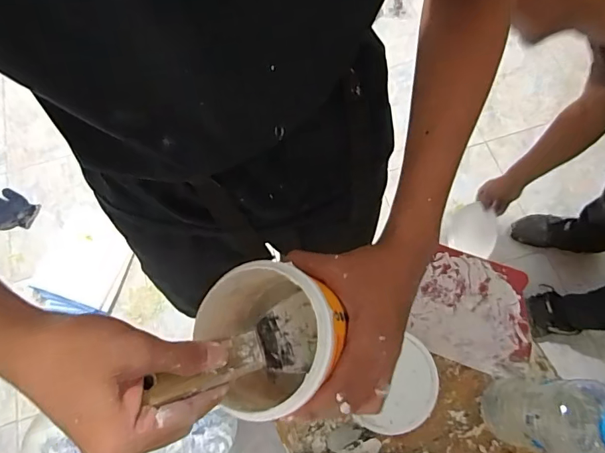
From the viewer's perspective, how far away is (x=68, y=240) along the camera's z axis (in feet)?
4.628

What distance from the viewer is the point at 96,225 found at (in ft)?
4.644

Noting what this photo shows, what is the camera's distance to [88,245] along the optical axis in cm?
140.0

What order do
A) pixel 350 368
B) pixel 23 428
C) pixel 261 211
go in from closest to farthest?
1. pixel 350 368
2. pixel 261 211
3. pixel 23 428

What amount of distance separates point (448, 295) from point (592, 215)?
91.8cm

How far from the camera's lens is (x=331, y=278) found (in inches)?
14.02

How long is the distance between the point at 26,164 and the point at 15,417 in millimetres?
811

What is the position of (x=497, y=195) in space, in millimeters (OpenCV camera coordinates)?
(522, -85, 1161)

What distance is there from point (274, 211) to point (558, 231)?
4.011 ft

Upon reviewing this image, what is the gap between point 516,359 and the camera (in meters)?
0.534

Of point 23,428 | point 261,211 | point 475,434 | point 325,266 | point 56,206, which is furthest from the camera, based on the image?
point 56,206

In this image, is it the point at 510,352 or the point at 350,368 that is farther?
the point at 510,352

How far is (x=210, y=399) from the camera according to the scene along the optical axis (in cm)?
30.6

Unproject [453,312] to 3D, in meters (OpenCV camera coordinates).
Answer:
(0.188, 0.106, 0.550)

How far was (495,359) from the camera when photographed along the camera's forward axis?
53.4 centimetres

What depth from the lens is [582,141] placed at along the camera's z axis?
0.939 m

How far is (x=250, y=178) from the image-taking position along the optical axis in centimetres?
37.4

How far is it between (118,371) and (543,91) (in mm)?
1703

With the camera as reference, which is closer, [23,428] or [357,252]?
[357,252]

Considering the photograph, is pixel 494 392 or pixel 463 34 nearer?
pixel 463 34

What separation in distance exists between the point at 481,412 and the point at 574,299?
90.7 centimetres

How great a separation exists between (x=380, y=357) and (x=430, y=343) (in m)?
0.236

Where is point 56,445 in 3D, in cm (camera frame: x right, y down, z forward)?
(-65.3, 57.9, 122.6)
